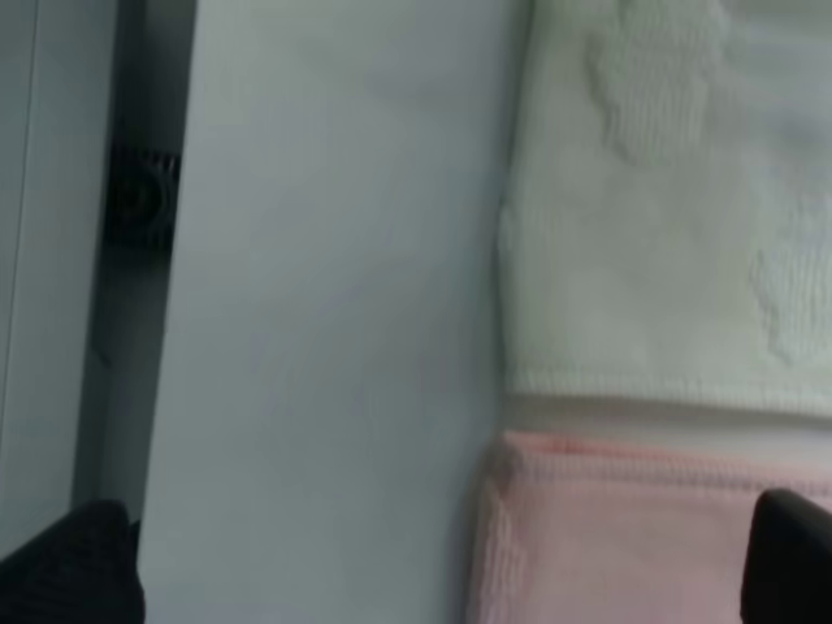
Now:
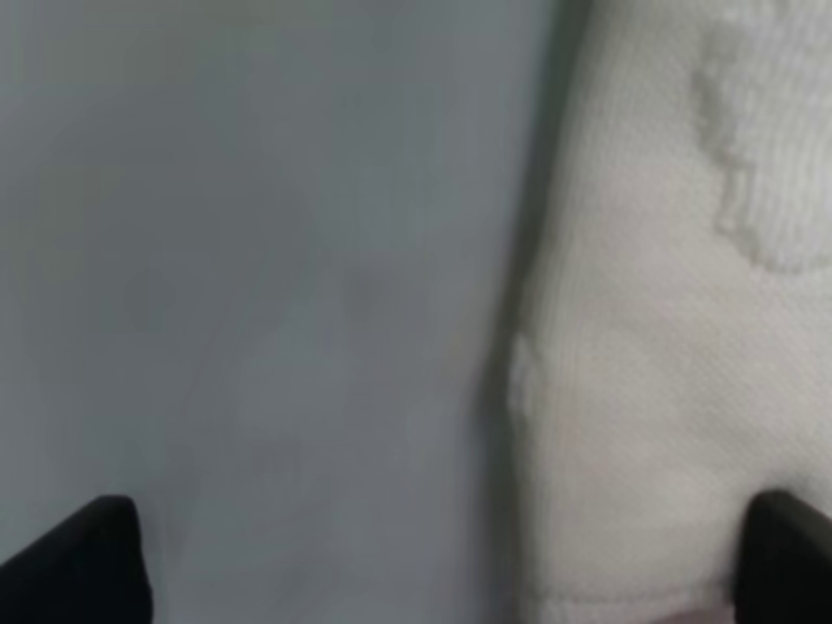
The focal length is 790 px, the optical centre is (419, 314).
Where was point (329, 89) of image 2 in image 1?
[397, 72]
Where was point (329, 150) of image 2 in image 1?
[396, 105]
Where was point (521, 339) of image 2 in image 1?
[505, 210]
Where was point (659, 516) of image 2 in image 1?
[587, 310]
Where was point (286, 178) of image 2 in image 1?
[371, 122]
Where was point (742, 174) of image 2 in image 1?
[614, 112]
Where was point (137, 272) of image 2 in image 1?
[281, 180]
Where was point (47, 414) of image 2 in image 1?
[215, 276]
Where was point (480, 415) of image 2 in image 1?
[481, 262]
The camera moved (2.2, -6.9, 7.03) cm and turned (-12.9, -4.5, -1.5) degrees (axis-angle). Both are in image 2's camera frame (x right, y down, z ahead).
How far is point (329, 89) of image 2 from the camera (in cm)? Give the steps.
In image 1: (397, 72)
Lens distortion: small
Corrected for the turn = (397, 72) rotated by (12.9, 4.5, 1.5) degrees = (470, -141)
Parallax in y = -141 - 89 = -230 px
Pixels from centre = -141 - 314 = -455 px
Depth = (focal length × move down - pixels from centre × move ahead) / parallax = (790 × (-6.9) - (-455) × 7.03) / (-230) = (-5451 - (-3198.65)) / (-230) = -2252.35 / (-230) = 9.8 cm
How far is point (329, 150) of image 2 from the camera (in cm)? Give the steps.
In image 1: (396, 105)
Lens distortion: small
Corrected for the turn = (396, 105) rotated by (12.9, 4.5, 1.5) degrees = (468, -101)
Parallax in y = -101 - 150 = -251 px
Pixels from centre = -101 - 314 = -415 px
Depth = (focal length × move down - pixels from centre × move ahead) / parallax = (790 × (-6.9) - (-415) × 7.03) / (-251) = (-5451 - (-2917.45)) / (-251) = -2533.55 / (-251) = 10.1 cm
